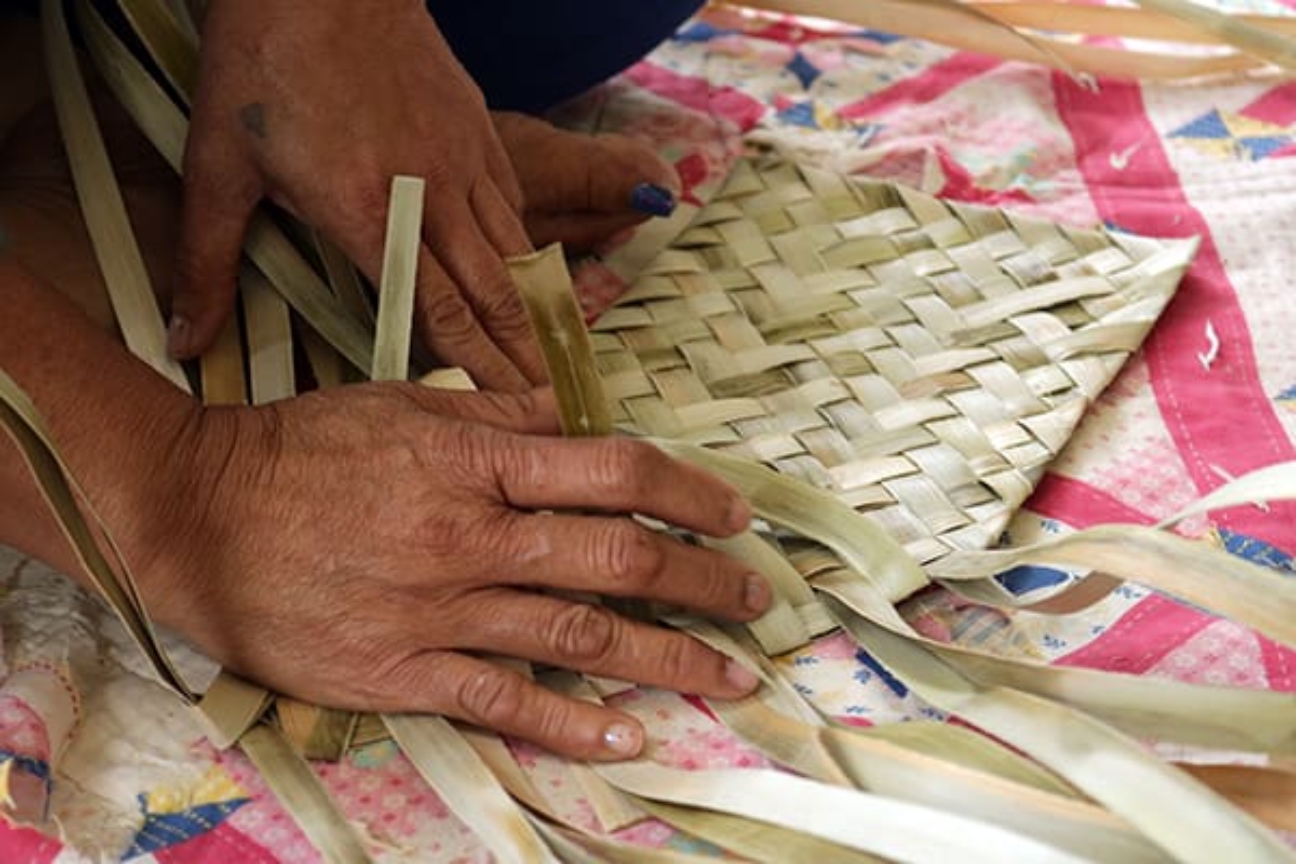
[request] I'm about to grab the pale green leaf strip at (813, 519). How wide is it?
[reply] 14mm
[request] What's the range from the camera to the pale green leaf strip at (813, 519)?
[reply] 773mm
[request] What's the distance to the woven pandanus mat from the camera position?
[reply] 881mm
